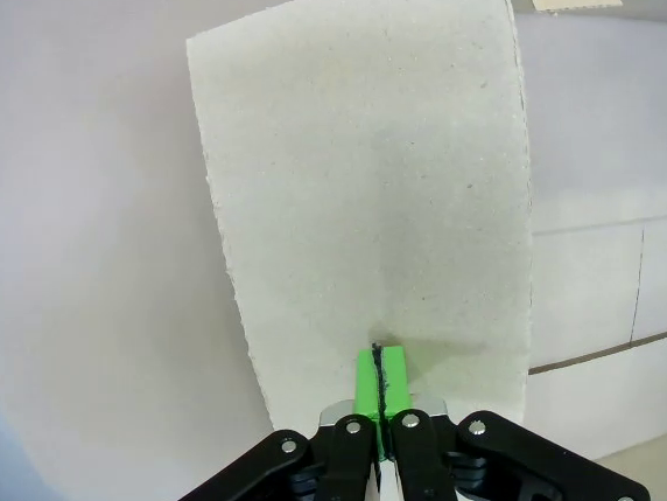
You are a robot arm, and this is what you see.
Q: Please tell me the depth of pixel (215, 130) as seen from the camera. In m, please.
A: Approx. 0.143 metres.
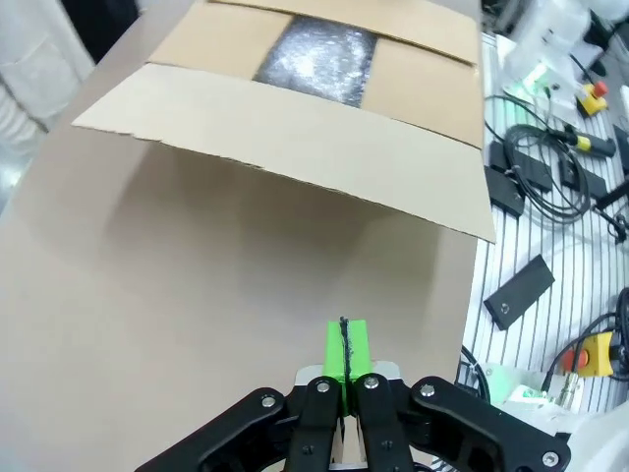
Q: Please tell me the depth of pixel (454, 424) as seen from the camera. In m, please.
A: Approx. 0.086 metres.
